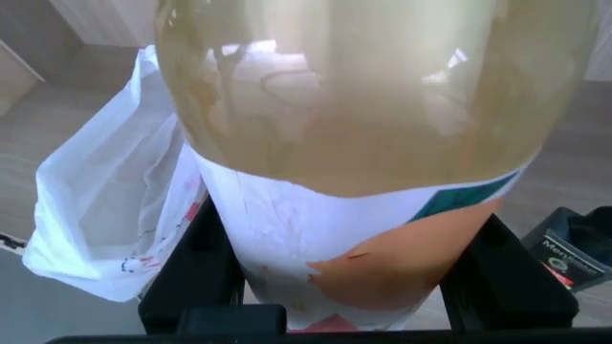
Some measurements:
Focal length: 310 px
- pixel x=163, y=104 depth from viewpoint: 49.5 cm
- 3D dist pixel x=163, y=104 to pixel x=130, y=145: 8.6 cm
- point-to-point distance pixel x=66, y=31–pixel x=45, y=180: 56.0 cm
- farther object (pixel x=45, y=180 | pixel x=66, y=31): pixel x=66, y=31
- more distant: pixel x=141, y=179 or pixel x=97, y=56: pixel x=97, y=56
